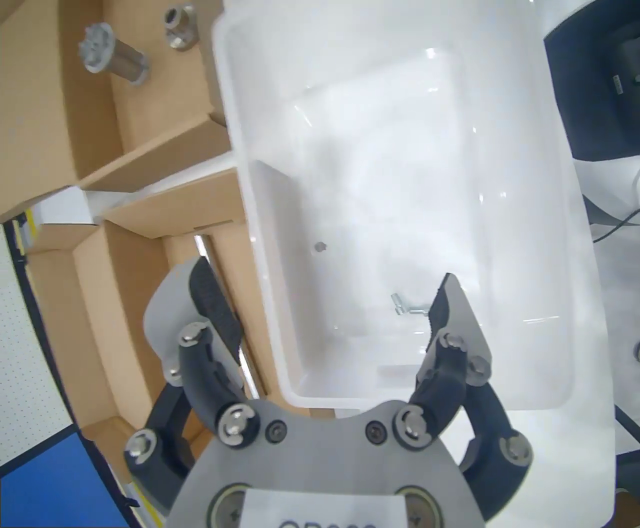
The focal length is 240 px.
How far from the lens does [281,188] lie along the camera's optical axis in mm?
235

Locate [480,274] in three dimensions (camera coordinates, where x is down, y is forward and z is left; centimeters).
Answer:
(0.7, 22.6, -16.1)

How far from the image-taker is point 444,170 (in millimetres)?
220

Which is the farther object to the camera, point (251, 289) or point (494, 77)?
point (251, 289)

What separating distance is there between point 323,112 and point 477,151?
6.05 inches

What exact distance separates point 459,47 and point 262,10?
174 mm

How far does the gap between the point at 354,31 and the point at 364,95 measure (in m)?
0.06

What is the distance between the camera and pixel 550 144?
193 millimetres

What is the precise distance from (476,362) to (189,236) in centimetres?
33.7

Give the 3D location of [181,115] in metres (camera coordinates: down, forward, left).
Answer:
(-0.196, 0.300, 0.172)

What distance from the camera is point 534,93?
18.8 centimetres

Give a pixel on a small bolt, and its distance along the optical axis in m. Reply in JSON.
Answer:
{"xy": [408, 310], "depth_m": 0.249}

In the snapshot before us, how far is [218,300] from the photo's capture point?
0.11m

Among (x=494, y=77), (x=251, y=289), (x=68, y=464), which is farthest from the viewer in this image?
(x=68, y=464)

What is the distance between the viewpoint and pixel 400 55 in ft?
0.70

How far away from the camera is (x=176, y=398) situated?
0.258 feet

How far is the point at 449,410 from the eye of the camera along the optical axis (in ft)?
0.21

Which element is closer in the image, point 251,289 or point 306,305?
point 306,305
